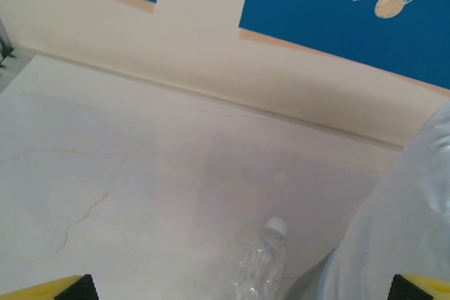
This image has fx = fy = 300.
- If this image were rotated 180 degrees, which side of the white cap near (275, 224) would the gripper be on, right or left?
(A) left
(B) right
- (B)
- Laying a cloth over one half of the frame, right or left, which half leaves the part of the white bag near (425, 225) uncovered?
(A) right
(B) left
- (B)
